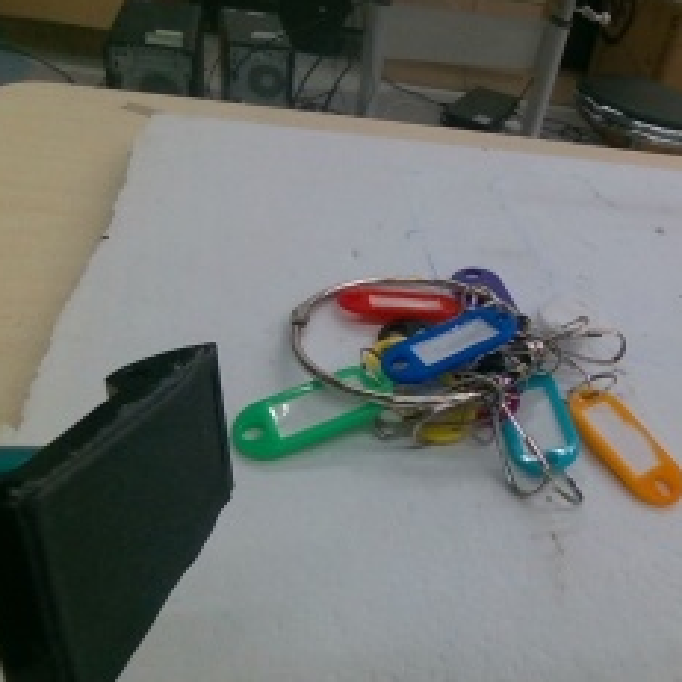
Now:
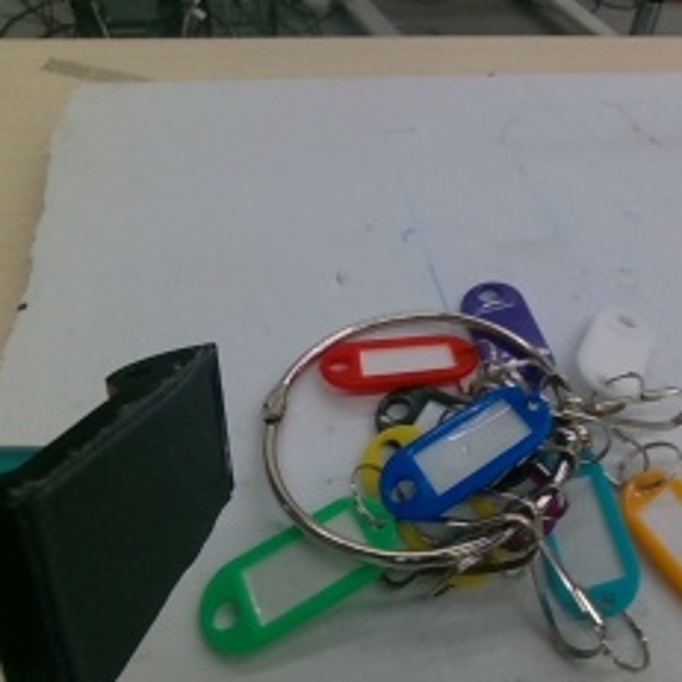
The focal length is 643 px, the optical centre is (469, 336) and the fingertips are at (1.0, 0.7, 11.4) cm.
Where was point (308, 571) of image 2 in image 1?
[320, 409]
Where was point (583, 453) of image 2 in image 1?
[539, 364]
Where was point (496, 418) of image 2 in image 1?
[473, 326]
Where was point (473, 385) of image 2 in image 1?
[456, 315]
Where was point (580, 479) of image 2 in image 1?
[536, 388]
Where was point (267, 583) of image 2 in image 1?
[287, 415]
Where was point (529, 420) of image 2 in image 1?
[498, 326]
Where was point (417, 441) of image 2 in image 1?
[411, 339]
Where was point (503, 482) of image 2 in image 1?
[475, 370]
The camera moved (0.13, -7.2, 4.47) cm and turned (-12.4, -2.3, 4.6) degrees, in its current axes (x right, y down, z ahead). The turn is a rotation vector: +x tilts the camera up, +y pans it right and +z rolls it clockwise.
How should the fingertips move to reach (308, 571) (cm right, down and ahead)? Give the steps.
In image 1: (320, 409)
Lens distortion: small
Without the rotation = (320, 409) rotated by (12.4, 2.3, -4.6) degrees = (348, 280)
Parallax in y = 280 − 571 = -291 px
Pixels from centre = 280 − 336 = -56 px
Depth = (focal length × move down − pixels from centre × move ahead) ÷ parallax = (643 × (-7.2) − (-56) × 4.47) ÷ (-291) = (-4629.6 − (-250.32)) ÷ (-291) = -4379.28 ÷ (-291) = 15.0 cm
Right of the camera = (x − centre x) × depth ÷ focal length = (308 − 469) × 15.0 ÷ 643 = -3.8 cm
Down from the camera = (y − centre y) × depth ÷ focal length = (571 − 336) × 15.0 ÷ 643 = 5.5 cm
Offset = (right, down, depth) − fingertips = (-3.8, 5.5, 15.0) − (1.0, 0.7, 11.4) = (-4.8, 4.8, 3.6) cm
Between the fingers? no
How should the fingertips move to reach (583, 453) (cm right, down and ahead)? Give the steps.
In image 1: (539, 364)
Lens distortion: small
Without the rotation = (539, 364) rotated by (12.4, 2.3, -4.6) degrees = (563, 217)
Parallax in y = 217 − 453 = -236 px
Pixels from centre = 217 − 336 = -119 px
Depth = (focal length × move down − pixels from centre × move ahead) ÷ parallax = (643 × (-7.2) − (-119) × 4.47) ÷ (-236) = (-4629.6 − (-531.93)) ÷ (-236) = -4097.67 ÷ (-236) = 17.4 cm
Right of the camera = (x − centre x) × depth ÷ focal length = (583 − 469) × 17.4 ÷ 643 = 3.1 cm
Down from the camera = (y − centre y) × depth ÷ focal length = (453 − 336) × 17.4 ÷ 643 = 3.2 cm
Offset = (right, down, depth) − fingertips = (3.1, 3.2, 17.4) − (1.0, 0.7, 11.4) = (2.1, 2.5, 6.0) cm
Between the fingers? no
